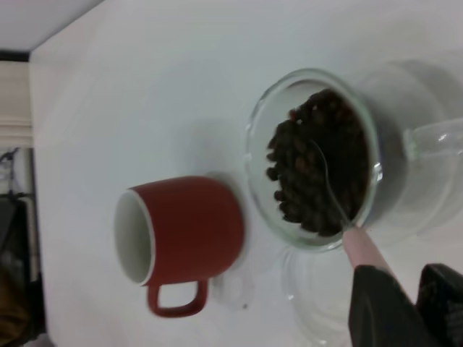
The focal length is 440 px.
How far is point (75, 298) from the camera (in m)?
0.770
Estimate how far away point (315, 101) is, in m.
0.228
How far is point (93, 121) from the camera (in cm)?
64.1
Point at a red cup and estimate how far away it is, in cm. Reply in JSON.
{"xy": [179, 229], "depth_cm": 33.4}
